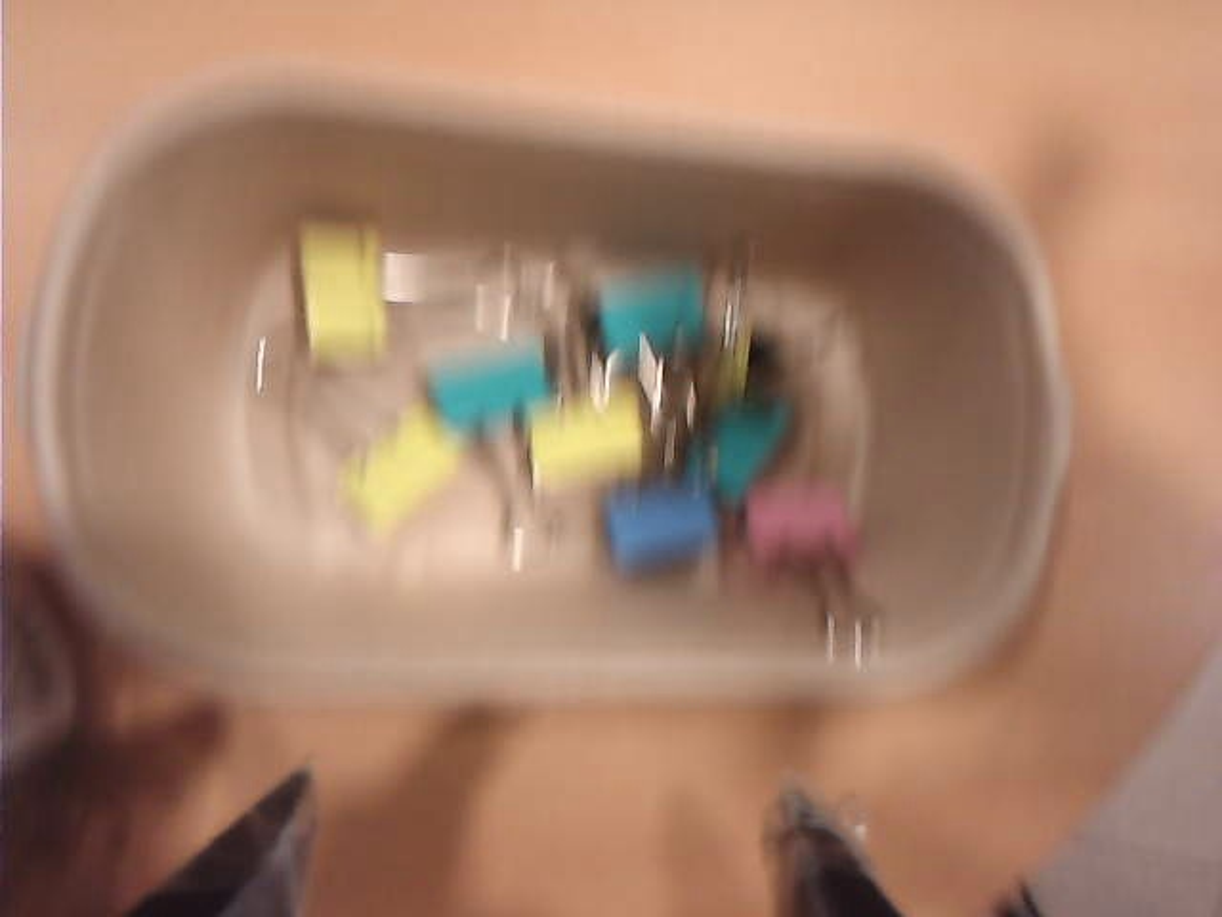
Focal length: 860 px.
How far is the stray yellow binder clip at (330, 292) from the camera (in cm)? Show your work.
True size ~ 1.5 cm
Endpoints: (304, 294), (380, 289)
Apparent size = sqrt((380 - 304)**2 + (294 - 289)**2) = 76 px
Distance from the camera = focal length * true size / apparent size = 860 * 1.5 / 76 = 17.0 cm
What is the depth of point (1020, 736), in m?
0.231
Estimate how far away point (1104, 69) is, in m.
0.237
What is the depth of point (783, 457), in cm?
21.2
